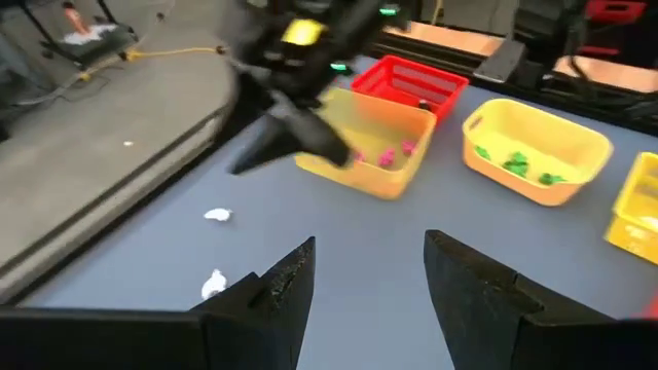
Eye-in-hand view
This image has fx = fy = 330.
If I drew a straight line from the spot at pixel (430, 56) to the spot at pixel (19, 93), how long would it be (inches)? 118.9 inches
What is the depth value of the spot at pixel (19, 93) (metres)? 2.370 metres
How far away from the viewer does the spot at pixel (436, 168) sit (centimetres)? 47.1 centimetres
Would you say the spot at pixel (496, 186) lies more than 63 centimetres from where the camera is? nope
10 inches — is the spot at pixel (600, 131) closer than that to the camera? nope
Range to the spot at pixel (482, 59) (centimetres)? 61.3 centimetres
